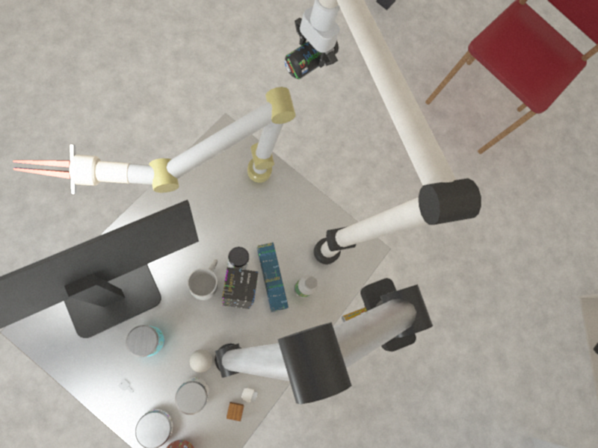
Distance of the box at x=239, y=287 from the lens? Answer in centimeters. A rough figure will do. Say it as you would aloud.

Ninety-nine centimetres

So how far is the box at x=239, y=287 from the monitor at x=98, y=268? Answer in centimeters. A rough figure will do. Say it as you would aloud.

Thirty centimetres

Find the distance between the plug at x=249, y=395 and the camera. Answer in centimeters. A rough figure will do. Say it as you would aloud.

One hundred twelve centimetres

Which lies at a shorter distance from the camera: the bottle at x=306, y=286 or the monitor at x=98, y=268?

The monitor

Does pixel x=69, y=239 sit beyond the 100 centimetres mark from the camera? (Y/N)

Y

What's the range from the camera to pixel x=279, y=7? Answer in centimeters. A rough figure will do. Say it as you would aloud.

Two hundred thirty-three centimetres

